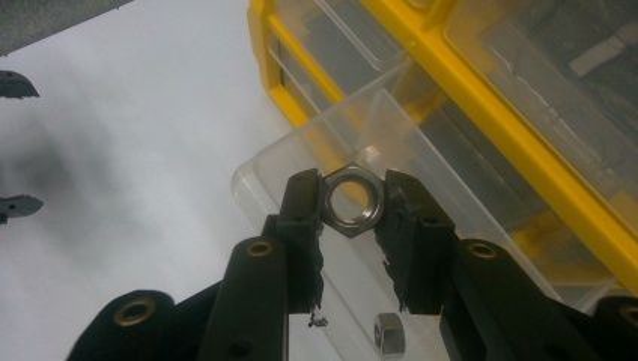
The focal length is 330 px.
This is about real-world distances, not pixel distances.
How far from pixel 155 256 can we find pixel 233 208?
83 millimetres

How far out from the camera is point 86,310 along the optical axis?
28.6cm

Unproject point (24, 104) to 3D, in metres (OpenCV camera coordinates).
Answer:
(-0.307, -0.079, 0.340)

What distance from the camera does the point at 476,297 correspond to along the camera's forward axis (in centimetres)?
6.0

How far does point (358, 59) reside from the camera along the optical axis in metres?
0.203

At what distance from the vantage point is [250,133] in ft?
1.138

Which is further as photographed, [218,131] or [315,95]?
[218,131]

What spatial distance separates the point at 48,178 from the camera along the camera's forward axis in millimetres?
318

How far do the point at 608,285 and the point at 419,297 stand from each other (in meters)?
0.097

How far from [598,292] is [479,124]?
0.076 m

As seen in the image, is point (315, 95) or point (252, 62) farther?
point (252, 62)

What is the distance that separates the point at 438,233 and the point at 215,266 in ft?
0.882

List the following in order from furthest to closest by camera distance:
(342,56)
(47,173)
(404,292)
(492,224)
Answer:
(47,173)
(342,56)
(492,224)
(404,292)

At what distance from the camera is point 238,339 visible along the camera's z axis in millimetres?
49

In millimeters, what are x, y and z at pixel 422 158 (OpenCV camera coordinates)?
(47, -10, 147)

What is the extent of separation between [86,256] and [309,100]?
249 millimetres

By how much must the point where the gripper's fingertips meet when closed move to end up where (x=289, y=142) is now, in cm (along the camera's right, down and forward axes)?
(-2.1, -2.2, 2.2)

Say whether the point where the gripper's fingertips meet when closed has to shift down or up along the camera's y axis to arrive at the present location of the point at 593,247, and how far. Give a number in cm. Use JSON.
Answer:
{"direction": "down", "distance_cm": 1.8}

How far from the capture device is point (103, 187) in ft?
1.049

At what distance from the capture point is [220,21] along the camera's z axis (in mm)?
389

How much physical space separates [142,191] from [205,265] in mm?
98

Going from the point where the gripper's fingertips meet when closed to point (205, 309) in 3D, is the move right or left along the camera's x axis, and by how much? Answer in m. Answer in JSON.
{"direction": "left", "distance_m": 0.031}

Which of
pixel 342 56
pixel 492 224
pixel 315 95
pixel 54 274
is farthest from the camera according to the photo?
pixel 54 274

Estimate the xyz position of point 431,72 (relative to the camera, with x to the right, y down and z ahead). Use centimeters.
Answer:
(4.8, -4.5, 13.8)

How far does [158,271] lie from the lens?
30.0 centimetres

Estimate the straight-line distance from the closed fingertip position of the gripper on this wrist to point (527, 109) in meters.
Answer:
0.075

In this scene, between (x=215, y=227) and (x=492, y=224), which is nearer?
(x=492, y=224)
